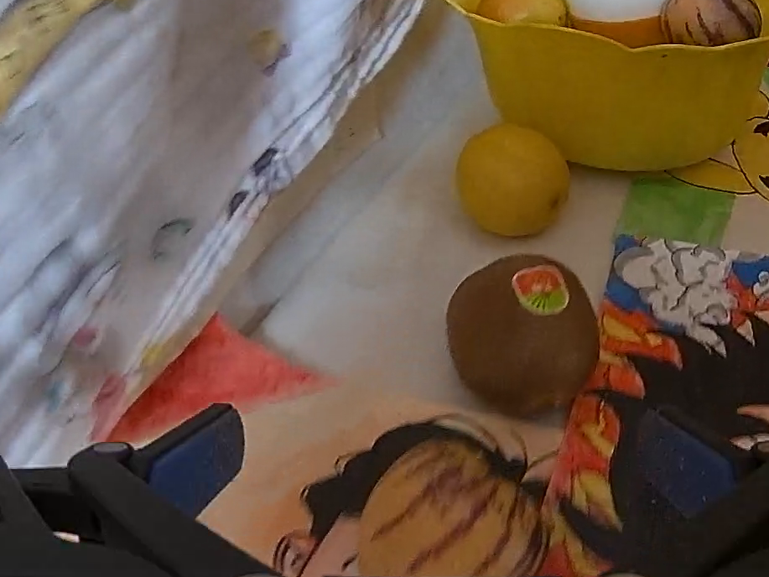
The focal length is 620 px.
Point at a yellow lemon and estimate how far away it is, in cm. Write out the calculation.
Location: (510, 179)
Endpoints: (454, 180), (569, 180)
Apparent span = 569 − 454 = 115 px
Physical span ≈ 5.7 cm
Depth = focal length × physical span ÷ apparent span = 620 × 5.7 ÷ 115 = 30.7 cm
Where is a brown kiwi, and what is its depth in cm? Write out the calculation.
Location: (522, 332)
Endpoints: (497, 260), (548, 413)
Apparent span = √((548 − 497)² + (413 − 260)²) = 161 px
Physical span ≈ 5.8 cm
Depth = focal length × physical span ÷ apparent span = 620 × 5.8 ÷ 161 = 22.3 cm
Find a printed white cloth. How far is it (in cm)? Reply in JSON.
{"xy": [59, 13], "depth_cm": 11.2}
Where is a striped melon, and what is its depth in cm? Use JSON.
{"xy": [711, 11], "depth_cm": 25.8}
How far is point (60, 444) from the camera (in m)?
0.15
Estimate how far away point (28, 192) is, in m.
0.12
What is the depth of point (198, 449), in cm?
11.2
